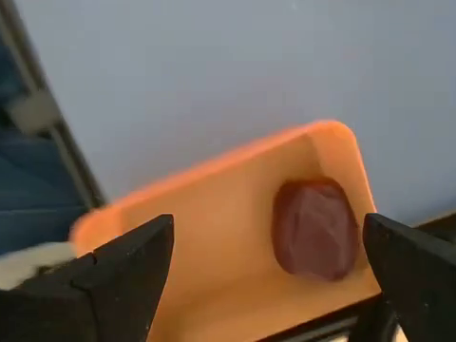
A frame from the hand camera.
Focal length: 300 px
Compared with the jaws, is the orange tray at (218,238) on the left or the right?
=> Left.
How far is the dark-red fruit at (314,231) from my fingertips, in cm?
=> Estimated at 13.7 cm.
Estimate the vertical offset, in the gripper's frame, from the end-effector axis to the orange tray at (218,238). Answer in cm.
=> The gripper should go 10.4 cm down.
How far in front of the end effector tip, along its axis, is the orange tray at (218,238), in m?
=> 0.148 m or so.
